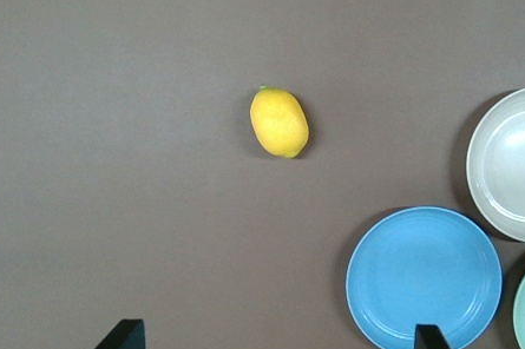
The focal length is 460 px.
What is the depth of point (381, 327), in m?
0.594
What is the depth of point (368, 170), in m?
0.590
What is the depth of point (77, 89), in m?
0.577
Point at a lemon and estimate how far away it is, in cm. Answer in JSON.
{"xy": [277, 118], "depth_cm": 52.2}
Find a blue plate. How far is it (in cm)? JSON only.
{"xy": [425, 268], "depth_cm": 59.2}
